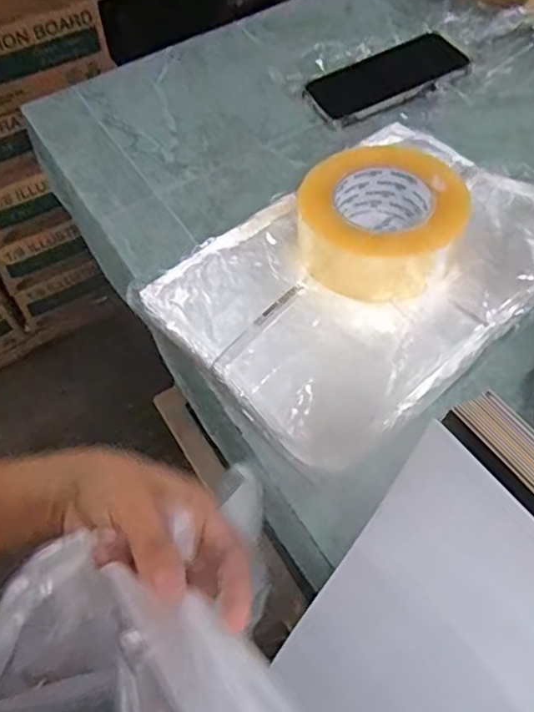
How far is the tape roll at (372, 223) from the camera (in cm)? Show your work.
Opposite edges: (297, 219), (469, 219)
True size across the view: about 13.8 cm
Size in pixels = 469 - 297 = 172 px
Focal length: about 630 px
Depth = focal length * true size / size in pixels = 630 * 13.8 / 172 = 50.5 cm
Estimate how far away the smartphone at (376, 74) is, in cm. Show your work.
Opposite edges: (314, 108), (458, 48)
True size across the view: about 16.7 cm
Size in pixels = sqrt((458 - 314)^2 + (108 - 48)^2) = 156 px
Depth = focal length * true size / size in pixels = 630 * 16.7 / 156 = 67.4 cm
